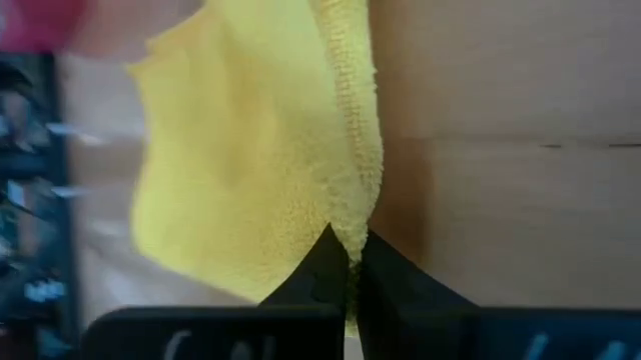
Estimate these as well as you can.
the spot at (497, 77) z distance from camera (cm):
9.0
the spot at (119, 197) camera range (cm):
32.5
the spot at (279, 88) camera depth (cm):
14.1
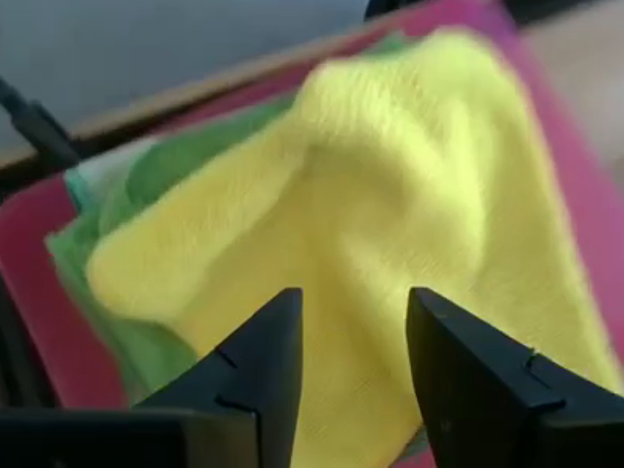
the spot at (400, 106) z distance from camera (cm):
17.8
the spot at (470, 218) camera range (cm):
20.2
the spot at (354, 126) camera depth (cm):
16.8
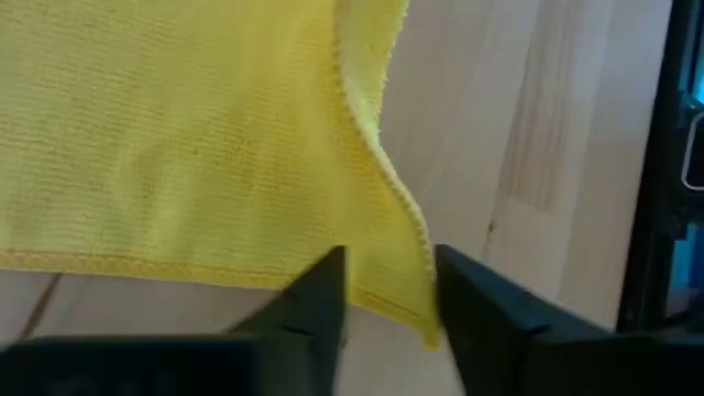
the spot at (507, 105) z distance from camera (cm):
15.9
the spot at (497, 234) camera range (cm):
15.4
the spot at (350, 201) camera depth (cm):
11.3
